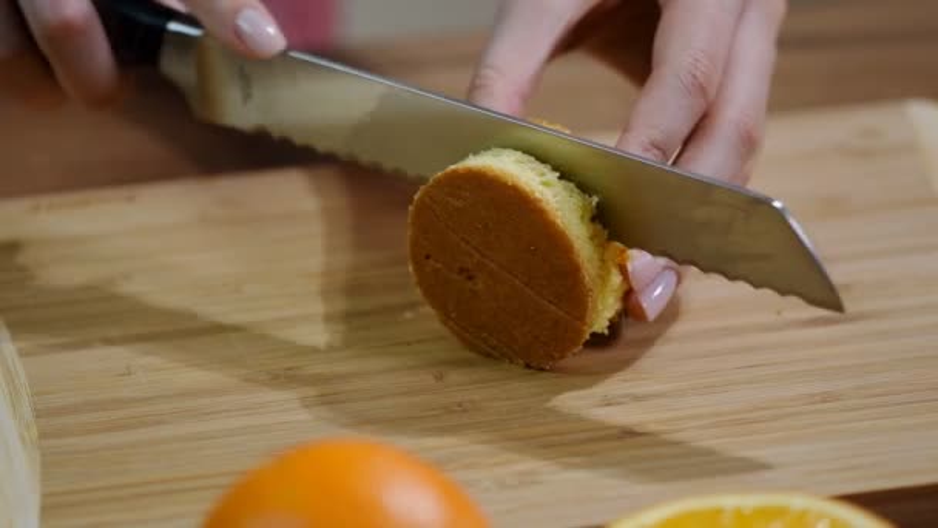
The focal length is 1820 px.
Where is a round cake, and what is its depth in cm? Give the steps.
Location: (514, 258)
Opposite edges: (429, 181), (603, 334)
Size in the image = √((603 − 429)² + (334 − 181)²) = 232 px
Physical size ≈ 6.0 cm
Distance = focal length × physical size / size in the image = 1820 × 6.0 / 232 = 47.1 cm
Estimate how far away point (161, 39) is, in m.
0.53
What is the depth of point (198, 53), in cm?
52.3
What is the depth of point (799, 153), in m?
0.59
